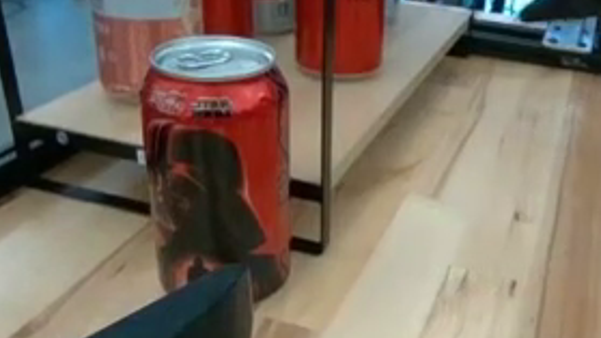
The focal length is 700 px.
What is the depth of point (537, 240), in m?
0.417
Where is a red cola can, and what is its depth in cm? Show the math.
Location: (216, 128)
Edge pixels: (150, 169), (288, 166)
Span in pixels = sqrt((288 - 150)**2 + (169 - 166)**2) = 138 px
True span ~ 5.8 cm
Depth = focal length * true span / span in pixels = 700 * 5.8 / 138 = 29.4 cm
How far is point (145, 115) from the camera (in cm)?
29.3
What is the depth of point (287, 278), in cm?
35.5
